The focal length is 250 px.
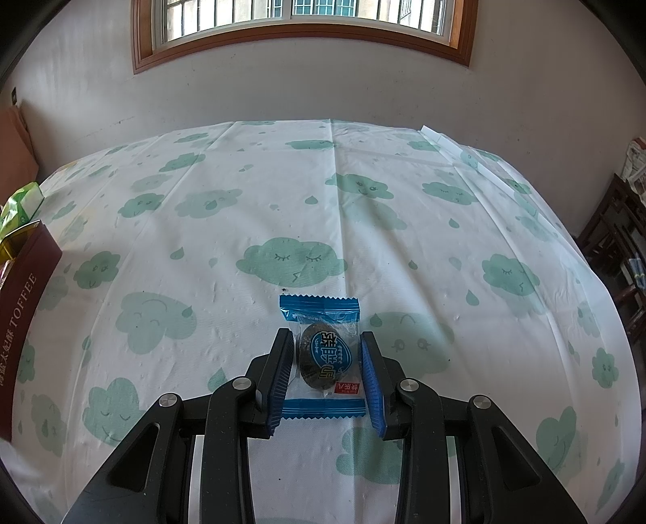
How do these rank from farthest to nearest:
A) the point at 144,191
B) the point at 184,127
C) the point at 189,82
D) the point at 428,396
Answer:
the point at 184,127 → the point at 189,82 → the point at 144,191 → the point at 428,396

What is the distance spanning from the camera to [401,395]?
0.237 feet

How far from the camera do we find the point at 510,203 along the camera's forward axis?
0.826ft

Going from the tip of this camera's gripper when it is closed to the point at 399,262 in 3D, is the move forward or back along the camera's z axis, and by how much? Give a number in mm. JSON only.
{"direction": "forward", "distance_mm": 41}

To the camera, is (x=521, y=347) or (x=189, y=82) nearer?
(x=521, y=347)

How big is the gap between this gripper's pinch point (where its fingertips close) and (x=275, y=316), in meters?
0.03

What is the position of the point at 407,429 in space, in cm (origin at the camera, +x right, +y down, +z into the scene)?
(2.6, 4.8, 6.2)

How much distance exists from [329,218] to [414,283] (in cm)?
8.6

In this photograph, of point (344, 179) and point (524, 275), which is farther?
point (344, 179)

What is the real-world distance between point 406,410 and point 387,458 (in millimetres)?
49

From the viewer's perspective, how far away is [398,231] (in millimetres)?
193

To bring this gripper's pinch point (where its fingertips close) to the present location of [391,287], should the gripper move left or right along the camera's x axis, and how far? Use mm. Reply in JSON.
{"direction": "right", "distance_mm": 42}

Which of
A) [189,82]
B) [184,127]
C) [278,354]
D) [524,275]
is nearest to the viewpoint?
[278,354]

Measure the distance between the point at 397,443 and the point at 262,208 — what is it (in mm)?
195

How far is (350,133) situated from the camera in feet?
1.14

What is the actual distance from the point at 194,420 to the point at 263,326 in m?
0.07

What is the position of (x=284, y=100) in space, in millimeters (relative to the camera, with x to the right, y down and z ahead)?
(-163, -723, 852)

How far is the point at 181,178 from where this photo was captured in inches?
9.58

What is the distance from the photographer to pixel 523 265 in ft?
0.59

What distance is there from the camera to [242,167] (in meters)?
0.26

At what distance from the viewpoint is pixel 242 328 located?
0.13 meters

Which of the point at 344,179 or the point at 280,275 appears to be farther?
the point at 344,179

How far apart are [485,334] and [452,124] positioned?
3.638ft

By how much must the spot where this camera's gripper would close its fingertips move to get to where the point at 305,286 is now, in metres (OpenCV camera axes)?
(-0.012, -0.028, 0.024)

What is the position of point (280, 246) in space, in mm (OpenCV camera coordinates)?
(-31, -19, 175)

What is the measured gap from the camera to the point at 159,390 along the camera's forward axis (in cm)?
10.2

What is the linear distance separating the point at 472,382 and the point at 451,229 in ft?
0.45
